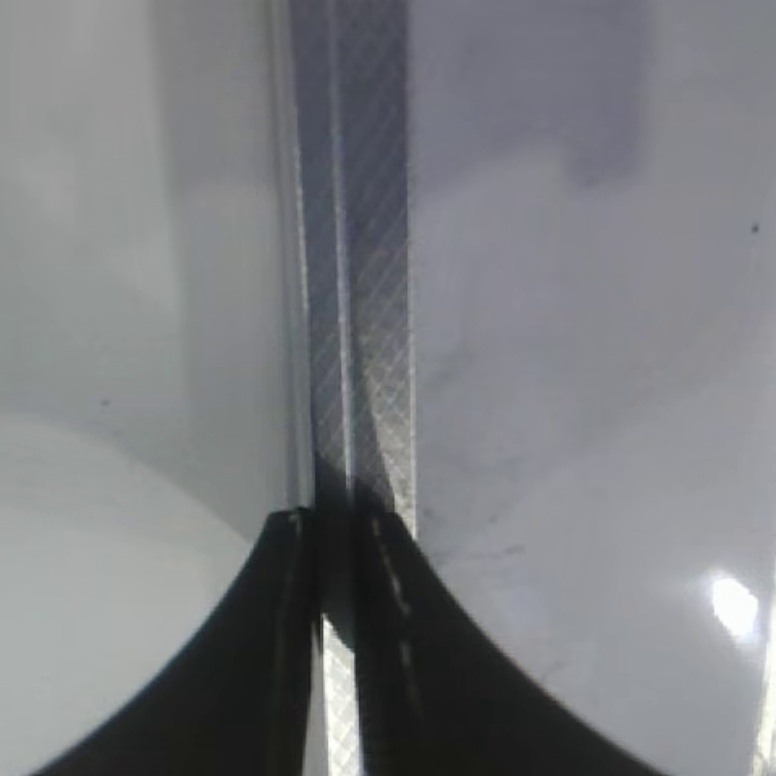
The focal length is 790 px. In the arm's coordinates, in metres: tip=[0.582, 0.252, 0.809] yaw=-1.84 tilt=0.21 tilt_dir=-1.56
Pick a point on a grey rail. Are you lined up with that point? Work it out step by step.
Grey rail: at (361, 324)
Where the gripper would land: (332, 564)
Offset right in the image ≈ 0.003 m
Offset up in the image ≈ 0.039 m
Image right, in the arm's axes = (cos(yaw), sin(yaw)) = (cos(-1.84), sin(-1.84)) = (-0.266, -0.964)
Image up, in the arm's axes = (-sin(yaw), cos(yaw)) = (0.964, -0.266)
Move = offset right × image right + offset up × image up = 0.003 × (-0.266, -0.964) + 0.039 × (0.964, -0.266) = (0.037, -0.013) m
New position = tip + move = (0.582, 0.252) + (0.037, -0.013) = (0.619, 0.239) m
Distance to move = √(0.037² + (-0.013)²) = 0.039 m
Lined up (within 0.02 m)? 0.039 ≥ 0.02, so no
